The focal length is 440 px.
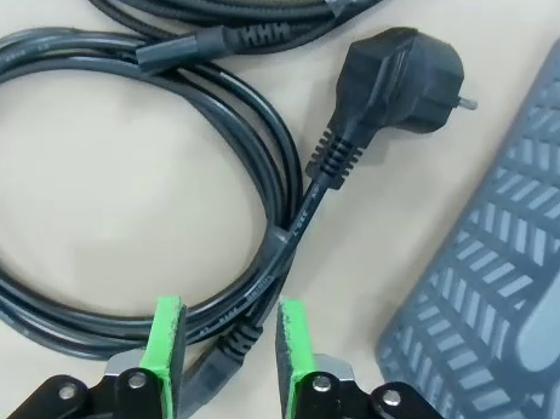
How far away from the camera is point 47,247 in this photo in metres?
0.177

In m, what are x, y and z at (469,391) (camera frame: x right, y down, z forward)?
(0.069, 0.066, 0.141)

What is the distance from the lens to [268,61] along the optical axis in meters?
0.167

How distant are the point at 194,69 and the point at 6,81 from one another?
82 mm

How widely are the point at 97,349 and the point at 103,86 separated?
0.114 meters

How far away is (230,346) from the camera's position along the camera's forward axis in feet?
0.592

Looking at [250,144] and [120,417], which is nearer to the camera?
[120,417]

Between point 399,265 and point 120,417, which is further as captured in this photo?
point 399,265

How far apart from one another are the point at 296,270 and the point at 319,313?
0.083 ft

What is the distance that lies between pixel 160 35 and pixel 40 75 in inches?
2.12

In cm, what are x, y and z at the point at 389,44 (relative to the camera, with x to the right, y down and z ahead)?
(3.8, -5.6, 14.0)

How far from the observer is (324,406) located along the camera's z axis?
9.4 cm

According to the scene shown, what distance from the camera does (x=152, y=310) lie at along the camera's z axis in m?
0.191

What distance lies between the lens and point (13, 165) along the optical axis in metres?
0.165

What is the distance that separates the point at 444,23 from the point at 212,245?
0.138 m

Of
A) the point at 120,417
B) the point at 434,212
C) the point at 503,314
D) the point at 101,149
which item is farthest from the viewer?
the point at 434,212

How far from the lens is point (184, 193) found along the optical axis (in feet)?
0.582

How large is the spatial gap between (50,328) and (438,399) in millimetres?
169

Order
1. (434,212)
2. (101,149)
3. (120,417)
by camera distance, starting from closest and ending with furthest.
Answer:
(120,417) → (101,149) → (434,212)

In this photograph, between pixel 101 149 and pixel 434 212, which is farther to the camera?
pixel 434 212

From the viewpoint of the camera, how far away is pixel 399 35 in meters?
0.142

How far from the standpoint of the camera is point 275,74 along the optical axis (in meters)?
0.168

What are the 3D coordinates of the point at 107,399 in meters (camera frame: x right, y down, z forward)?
(-0.041, 0.045, 0.093)
